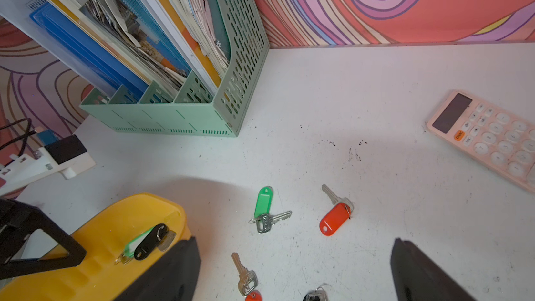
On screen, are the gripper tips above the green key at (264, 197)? No.
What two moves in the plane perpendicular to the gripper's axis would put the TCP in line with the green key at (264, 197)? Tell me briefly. Move 5.4 cm to the left and 14.8 cm down.
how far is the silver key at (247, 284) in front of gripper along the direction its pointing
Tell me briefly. Estimated 10.4 cm.
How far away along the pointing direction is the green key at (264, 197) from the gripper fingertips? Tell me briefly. 19.4 cm along the approach axis.
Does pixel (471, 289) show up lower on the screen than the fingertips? Yes.
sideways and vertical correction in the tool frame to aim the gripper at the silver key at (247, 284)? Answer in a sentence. The gripper should go 6.6 cm to the left and 20.2 cm down.
